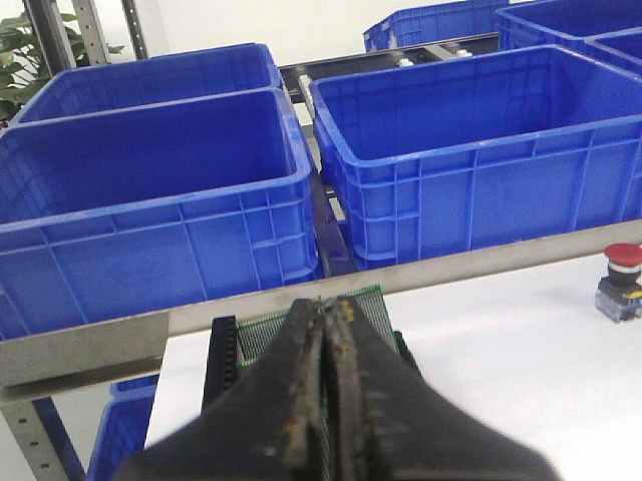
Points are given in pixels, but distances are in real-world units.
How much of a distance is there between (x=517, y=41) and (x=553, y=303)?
67.3 cm

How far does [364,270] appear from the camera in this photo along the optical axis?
2.015 ft

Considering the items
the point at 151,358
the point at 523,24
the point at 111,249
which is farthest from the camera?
the point at 523,24

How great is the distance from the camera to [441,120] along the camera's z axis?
0.845 metres

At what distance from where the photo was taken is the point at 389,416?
2.67 inches

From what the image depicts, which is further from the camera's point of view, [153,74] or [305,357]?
[153,74]

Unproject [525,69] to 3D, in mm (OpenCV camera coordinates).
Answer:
(339, -248, 827)

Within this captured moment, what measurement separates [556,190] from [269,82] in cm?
64.1

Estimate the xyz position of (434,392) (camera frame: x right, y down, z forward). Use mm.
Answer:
(18, 27, 77)

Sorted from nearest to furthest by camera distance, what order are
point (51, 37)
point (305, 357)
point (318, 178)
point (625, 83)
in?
point (305, 357) < point (625, 83) < point (318, 178) < point (51, 37)

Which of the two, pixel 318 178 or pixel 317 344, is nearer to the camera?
pixel 317 344

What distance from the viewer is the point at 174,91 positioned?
104.8 centimetres

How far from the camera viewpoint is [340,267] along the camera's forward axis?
0.609 metres

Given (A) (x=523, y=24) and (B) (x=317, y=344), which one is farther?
(A) (x=523, y=24)

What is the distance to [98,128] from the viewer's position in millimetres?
759

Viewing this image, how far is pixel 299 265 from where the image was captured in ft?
1.934

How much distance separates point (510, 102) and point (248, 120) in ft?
1.470

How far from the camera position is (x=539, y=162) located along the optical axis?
56.7 cm

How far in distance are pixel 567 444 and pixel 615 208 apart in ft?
1.147

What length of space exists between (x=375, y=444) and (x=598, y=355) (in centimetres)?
49.3

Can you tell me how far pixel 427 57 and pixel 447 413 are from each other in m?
1.440

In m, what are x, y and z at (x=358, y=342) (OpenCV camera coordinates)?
(0.007, 0.024, 0.096)

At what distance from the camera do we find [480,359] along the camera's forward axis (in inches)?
19.27
